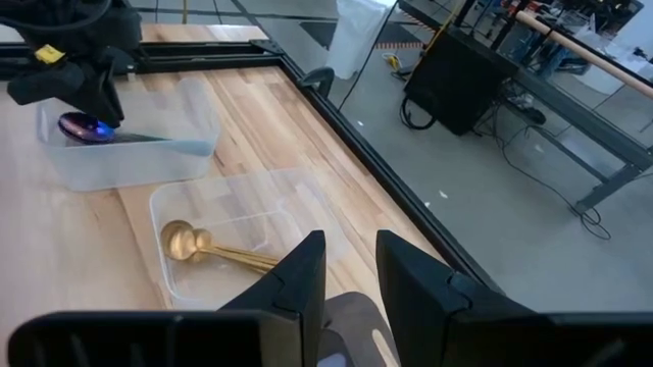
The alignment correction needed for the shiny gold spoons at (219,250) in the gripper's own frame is 14 centimeters left and 16 centimeters down.
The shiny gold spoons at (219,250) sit 33 centimeters from the gripper's fingertips.
